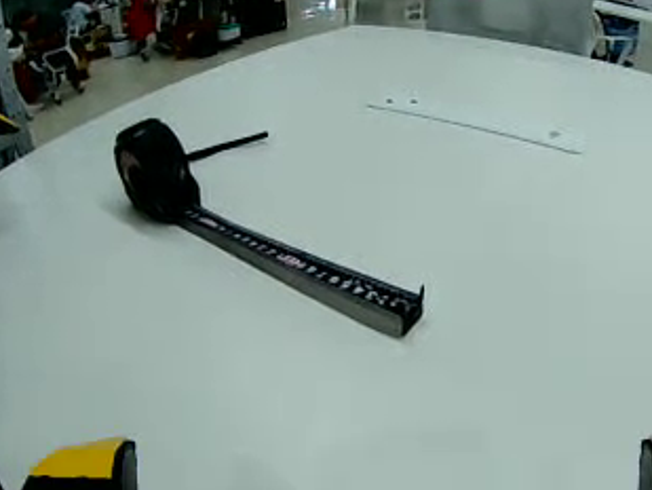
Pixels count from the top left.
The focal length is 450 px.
**Question:** how far away is the surface at 545,246 from the camera in this shot
Tell me briefly.
**Answer:** About 32.2 cm.

**Question:** What's farther from the viewpoint: the surface at 283,142 or the surface at 110,66? Tell me briefly.
**Answer:** The surface at 110,66, I'd say.

**Question:** How much further from the lens than the surface at 640,49 is the surface at 96,26? Tell me briefly.
**Answer:** About 297.3 cm.

